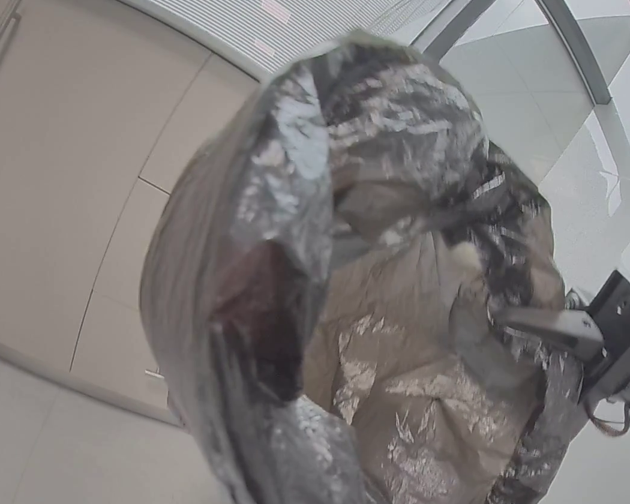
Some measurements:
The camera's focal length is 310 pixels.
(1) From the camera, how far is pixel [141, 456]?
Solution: The camera is 0.567 meters from pixel [141, 456].
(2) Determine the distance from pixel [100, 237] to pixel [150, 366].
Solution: Approximately 0.284 meters.
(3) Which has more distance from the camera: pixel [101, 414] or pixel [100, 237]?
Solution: Pixel [101, 414] is the more distant one.
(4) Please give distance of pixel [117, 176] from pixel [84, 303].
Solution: Approximately 0.246 meters.
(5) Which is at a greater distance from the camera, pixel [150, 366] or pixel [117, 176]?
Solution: Pixel [150, 366] is the more distant one.
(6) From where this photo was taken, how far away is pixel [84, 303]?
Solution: I'd say 0.508 meters.
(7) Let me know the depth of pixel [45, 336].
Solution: Somewhere near 0.502 meters.
